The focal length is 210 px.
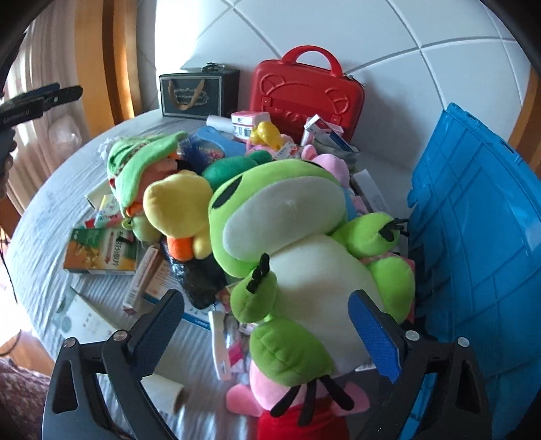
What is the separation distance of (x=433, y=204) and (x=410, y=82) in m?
0.48

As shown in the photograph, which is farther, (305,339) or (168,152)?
(168,152)

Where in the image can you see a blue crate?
(473, 220)

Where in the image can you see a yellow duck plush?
(175, 203)

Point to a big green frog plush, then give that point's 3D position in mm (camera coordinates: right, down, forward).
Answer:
(288,217), at (16, -10, 155)

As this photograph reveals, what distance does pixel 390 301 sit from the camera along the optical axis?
0.13m

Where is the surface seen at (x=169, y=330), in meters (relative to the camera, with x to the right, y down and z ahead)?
(-0.048, 0.049, 0.087)

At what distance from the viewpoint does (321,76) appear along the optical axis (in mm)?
386

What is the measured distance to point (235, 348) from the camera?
9.23 inches

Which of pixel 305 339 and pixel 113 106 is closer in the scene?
pixel 305 339

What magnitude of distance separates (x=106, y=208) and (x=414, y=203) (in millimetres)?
578

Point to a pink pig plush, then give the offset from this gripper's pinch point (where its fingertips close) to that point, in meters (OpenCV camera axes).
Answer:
(263, 389), offset (-0.004, 0.120, 0.035)

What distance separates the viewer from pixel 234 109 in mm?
656

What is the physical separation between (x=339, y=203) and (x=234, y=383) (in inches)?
9.54

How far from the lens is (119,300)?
25.2 cm

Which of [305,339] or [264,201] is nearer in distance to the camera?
[305,339]

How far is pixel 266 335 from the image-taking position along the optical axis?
120 millimetres

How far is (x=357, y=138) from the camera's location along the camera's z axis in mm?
613

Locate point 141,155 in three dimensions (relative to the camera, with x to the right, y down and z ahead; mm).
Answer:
(-175, -107, 241)

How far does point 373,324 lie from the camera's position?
79 millimetres

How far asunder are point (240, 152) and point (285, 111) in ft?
0.54
